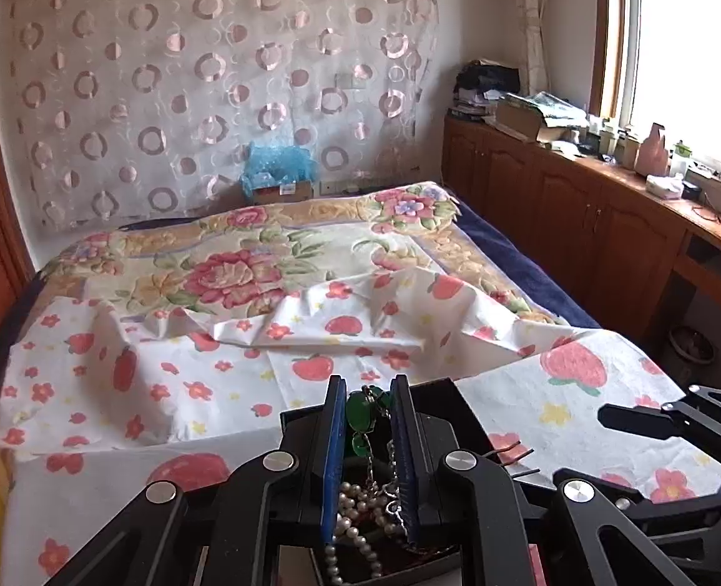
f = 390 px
### Please tell me the depth of the point at (128, 98) as seen from the camera. A rough figure will do.
about 1.4 m

### Any idea how far the point at (390, 582) is from the point at (435, 53)? A rough figure will do.
about 2.3 m

### Which has the larger distance to the camera, the point at (542, 235) or the point at (358, 145)?
the point at (358, 145)

### Depth of the point at (178, 236) from the viewer? A rough figure will do.
about 1.2 m

### how far away is the point at (542, 235) from the point at (178, 236)
A rough figure will do.
about 1.5 m

### Looking at this photo, would you say the point at (390, 582) is nearer to the camera than the point at (435, 53)? Reply YES or NO.
YES

### Q: distance between the point at (128, 98) and the point at (358, 145)? A rough figure will do.
about 1.2 m

